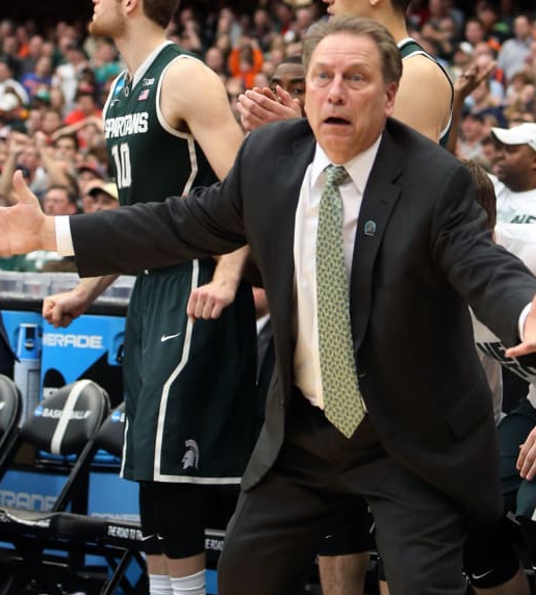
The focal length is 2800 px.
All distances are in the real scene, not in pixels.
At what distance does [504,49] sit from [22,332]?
1846cm

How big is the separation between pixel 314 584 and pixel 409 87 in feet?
10.6

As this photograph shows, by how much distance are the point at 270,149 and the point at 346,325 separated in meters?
0.64

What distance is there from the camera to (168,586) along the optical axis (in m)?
9.78

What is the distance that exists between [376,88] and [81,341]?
617cm

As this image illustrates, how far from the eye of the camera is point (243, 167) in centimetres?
721

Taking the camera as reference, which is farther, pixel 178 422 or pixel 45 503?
pixel 45 503

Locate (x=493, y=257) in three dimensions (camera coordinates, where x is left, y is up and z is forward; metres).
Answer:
(-0.51, 0.09, 6.36)

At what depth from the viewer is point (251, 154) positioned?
23.7ft

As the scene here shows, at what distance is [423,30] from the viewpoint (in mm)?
33688

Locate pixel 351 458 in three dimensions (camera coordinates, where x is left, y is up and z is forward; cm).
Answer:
(-21, -40, 698)

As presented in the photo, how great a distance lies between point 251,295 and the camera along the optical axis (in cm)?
965

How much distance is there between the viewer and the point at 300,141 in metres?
7.22

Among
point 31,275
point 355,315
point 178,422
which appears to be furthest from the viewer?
point 31,275

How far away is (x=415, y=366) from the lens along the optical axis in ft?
22.0

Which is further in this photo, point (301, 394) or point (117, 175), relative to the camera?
point (117, 175)

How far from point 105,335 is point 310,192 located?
19.1 ft

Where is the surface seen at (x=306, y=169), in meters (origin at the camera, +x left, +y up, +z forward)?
(-0.10, 0.32, 7.06)

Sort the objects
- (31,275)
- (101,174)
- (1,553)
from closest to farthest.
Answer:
(1,553) < (31,275) < (101,174)

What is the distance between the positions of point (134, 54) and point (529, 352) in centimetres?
391

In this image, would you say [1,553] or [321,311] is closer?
[321,311]

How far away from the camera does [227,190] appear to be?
23.7 feet

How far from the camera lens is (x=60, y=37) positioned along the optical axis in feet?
151
